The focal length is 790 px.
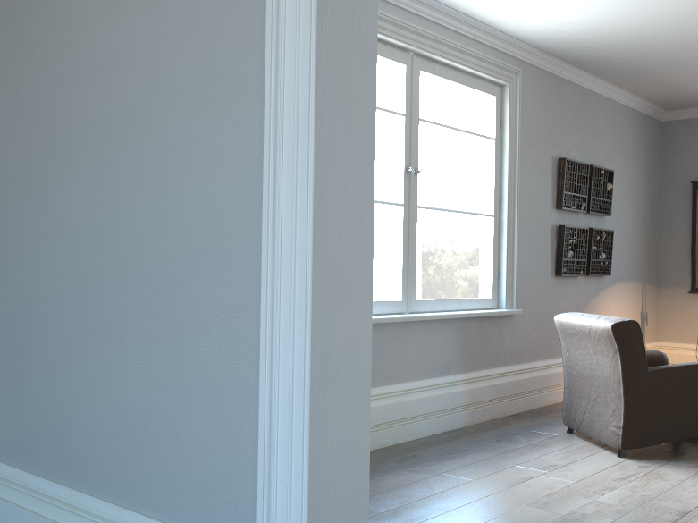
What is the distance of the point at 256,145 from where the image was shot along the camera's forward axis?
1920mm

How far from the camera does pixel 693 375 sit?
182 inches

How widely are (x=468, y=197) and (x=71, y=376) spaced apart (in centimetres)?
2403

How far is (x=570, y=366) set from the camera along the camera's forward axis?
205 inches

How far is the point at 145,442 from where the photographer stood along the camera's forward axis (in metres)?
2.19

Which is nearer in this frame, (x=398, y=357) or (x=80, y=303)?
(x=80, y=303)

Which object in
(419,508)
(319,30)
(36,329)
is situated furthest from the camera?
(419,508)

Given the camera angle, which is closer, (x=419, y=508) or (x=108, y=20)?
(x=108, y=20)

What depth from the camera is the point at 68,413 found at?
2.44 meters

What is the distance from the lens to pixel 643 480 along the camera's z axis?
13.5 feet

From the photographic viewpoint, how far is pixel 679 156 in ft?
27.3

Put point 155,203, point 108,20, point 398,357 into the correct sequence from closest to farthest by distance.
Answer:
point 155,203, point 108,20, point 398,357

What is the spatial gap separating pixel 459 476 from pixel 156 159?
2.59 metres

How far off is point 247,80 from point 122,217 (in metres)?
0.61

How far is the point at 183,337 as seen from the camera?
2086 millimetres

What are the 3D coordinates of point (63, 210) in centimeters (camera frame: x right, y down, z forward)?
(-91, -16, 248)

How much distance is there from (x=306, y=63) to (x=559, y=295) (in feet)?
17.0

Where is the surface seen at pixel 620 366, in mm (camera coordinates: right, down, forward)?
(1542, 600, 4577)

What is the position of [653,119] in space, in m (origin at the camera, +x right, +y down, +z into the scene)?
(3.10, -1.45, 8.24)

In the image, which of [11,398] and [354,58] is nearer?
[354,58]

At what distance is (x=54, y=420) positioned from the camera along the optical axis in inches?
98.1

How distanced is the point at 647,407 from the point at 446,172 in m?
22.2

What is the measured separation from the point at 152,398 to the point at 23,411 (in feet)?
2.38
